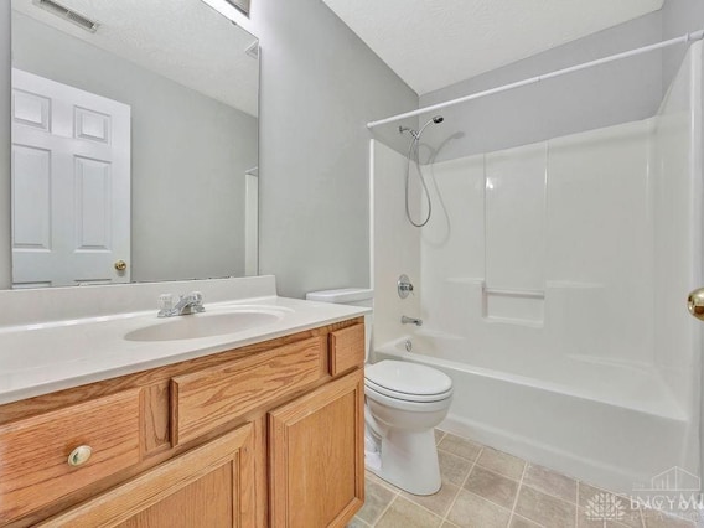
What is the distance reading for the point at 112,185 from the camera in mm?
942

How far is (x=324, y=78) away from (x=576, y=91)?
1.59 meters

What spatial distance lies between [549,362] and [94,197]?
2.45 meters

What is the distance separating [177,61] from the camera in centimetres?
111

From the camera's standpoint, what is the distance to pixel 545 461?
5.10 feet

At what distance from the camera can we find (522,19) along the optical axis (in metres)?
1.80

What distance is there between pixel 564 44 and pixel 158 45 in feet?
7.67

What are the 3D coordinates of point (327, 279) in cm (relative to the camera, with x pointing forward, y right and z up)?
(170, -14, -8)

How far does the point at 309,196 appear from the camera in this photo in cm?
159

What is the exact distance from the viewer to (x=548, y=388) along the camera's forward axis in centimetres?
157

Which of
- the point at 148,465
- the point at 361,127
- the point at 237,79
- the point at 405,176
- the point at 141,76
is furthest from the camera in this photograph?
the point at 405,176

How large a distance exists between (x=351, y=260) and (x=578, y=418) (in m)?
1.32

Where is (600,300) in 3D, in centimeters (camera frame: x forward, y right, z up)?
(194, 146, -22)

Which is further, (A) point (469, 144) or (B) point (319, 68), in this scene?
(A) point (469, 144)

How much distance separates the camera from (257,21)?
133 centimetres

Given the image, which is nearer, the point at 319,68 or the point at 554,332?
the point at 319,68

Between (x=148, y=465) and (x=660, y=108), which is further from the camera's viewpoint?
(x=660, y=108)

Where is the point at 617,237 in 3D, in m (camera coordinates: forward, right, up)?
(1.91, 1.54, 0.16)

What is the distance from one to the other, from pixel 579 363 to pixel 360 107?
204 cm

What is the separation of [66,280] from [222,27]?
43.5 inches

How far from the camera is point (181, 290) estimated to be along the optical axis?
1.07 meters

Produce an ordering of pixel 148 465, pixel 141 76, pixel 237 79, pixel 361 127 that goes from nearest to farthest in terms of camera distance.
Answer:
pixel 148 465 < pixel 141 76 < pixel 237 79 < pixel 361 127

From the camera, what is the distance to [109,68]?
3.08 ft
